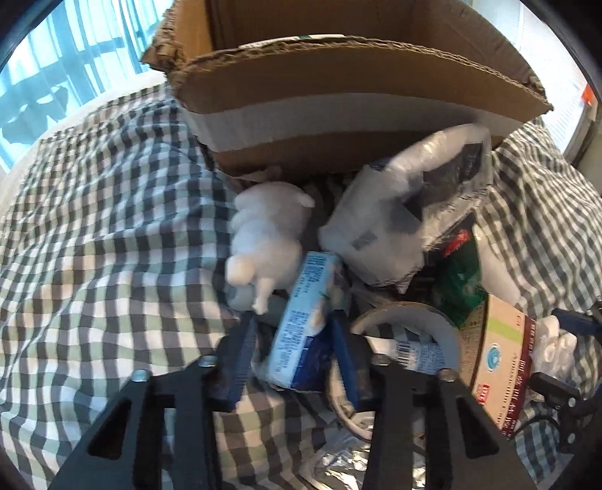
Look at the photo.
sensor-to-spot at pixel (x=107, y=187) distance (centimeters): 14
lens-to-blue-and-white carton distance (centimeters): 11
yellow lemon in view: False.
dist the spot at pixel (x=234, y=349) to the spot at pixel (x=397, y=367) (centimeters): 7
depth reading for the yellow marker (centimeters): Yellow marker not visible.
